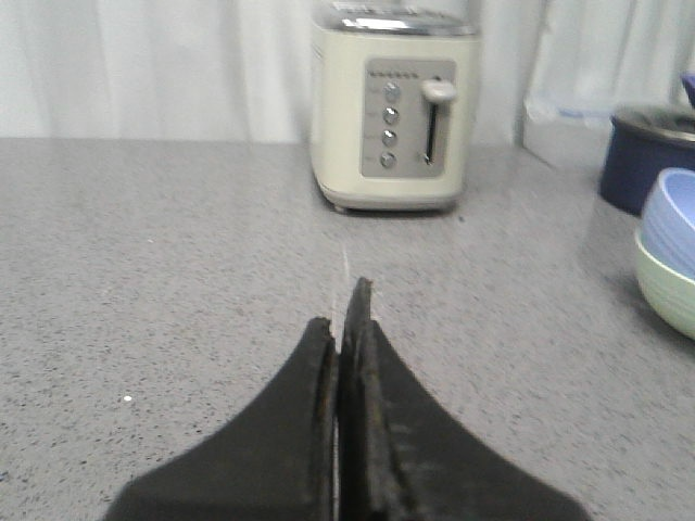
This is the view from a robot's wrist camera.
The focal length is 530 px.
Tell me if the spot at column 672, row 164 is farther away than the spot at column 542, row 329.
yep
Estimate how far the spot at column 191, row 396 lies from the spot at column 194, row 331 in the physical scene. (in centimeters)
6.1 cm
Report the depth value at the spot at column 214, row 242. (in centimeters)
47.0 cm
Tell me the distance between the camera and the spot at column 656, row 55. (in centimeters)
77.6 cm
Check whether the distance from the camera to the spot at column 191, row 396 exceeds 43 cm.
nope
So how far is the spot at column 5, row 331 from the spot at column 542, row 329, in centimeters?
35.6 cm
